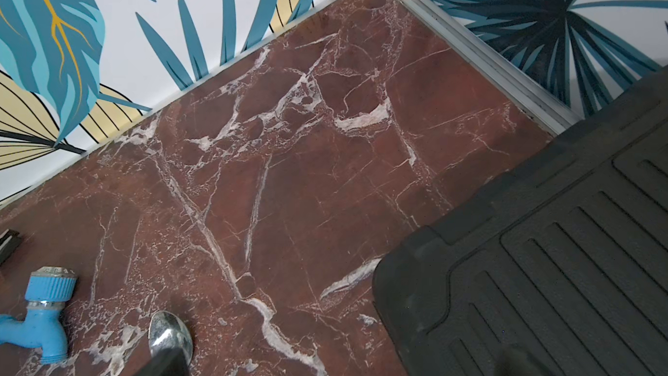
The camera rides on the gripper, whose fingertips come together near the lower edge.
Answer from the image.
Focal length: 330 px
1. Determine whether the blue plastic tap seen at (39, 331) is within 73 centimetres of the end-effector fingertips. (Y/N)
Y
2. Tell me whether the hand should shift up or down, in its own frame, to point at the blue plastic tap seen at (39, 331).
down
